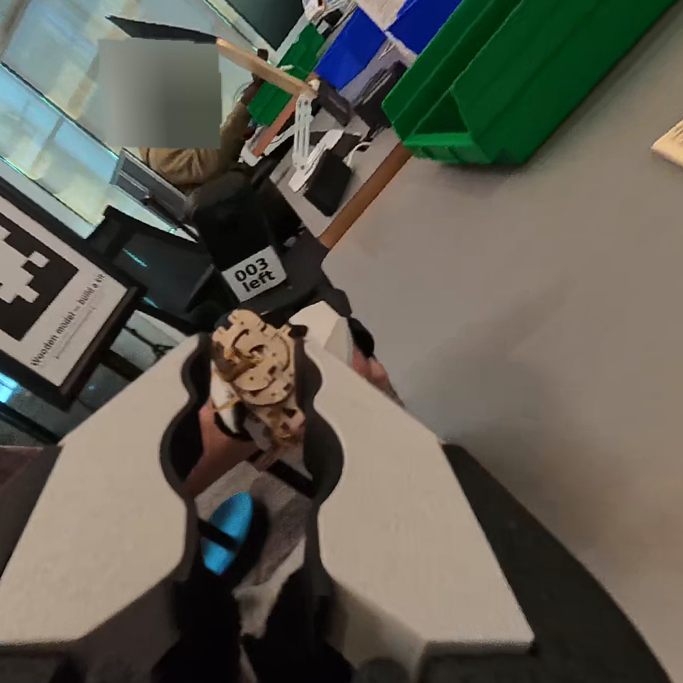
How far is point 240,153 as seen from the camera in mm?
2223

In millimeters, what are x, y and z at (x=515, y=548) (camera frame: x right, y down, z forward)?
(24, 30, 77)

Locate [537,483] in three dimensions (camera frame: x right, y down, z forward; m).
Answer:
(0.099, 0.077, 0.287)

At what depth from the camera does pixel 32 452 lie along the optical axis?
45.1cm

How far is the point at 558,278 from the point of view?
0.39 meters

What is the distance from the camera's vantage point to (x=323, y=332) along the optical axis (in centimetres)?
27.0

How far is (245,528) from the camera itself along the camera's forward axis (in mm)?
1700

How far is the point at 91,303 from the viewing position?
66.8 centimetres

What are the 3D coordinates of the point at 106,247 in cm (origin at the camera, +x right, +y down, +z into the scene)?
(-70.5, -26.9, 147.3)

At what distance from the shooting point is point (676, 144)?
0.38 meters

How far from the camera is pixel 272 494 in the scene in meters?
1.87

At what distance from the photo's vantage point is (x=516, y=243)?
453 mm
